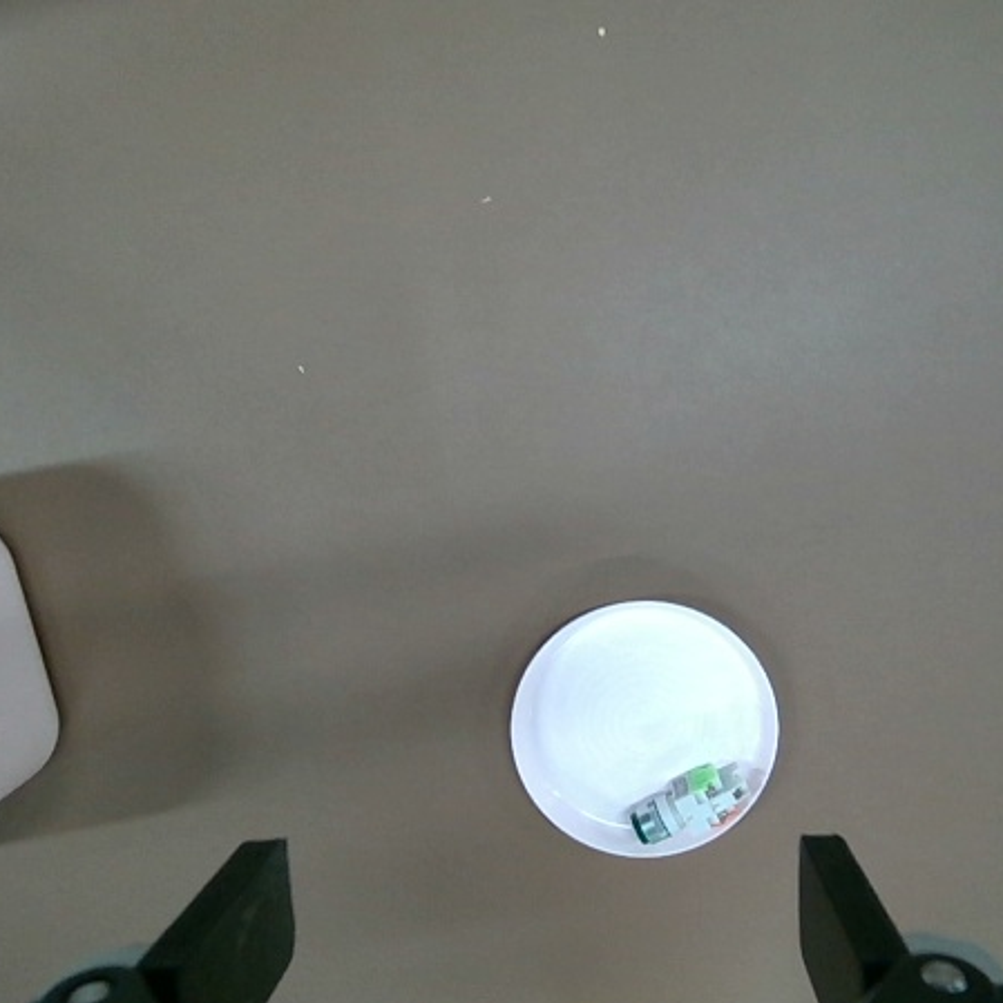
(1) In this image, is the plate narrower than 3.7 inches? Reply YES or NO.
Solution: NO
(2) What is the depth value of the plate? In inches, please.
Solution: 23.9 inches
